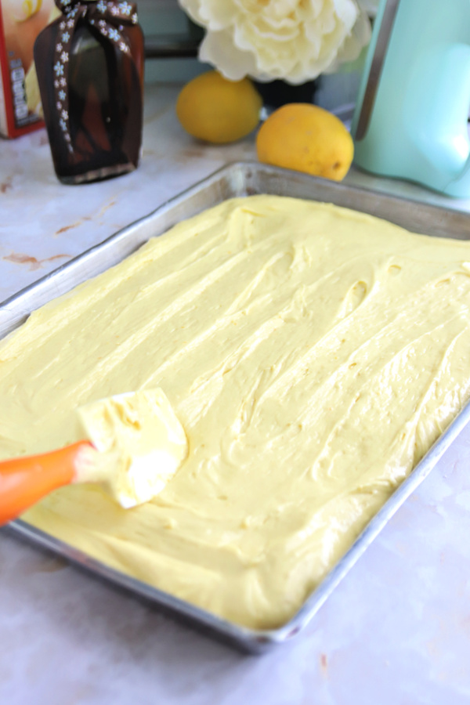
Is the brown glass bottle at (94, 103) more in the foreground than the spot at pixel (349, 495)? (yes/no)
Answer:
no
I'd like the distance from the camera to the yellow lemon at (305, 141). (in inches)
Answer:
31.7 in
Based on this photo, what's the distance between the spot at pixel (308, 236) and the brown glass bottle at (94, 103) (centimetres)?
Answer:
20.7 cm
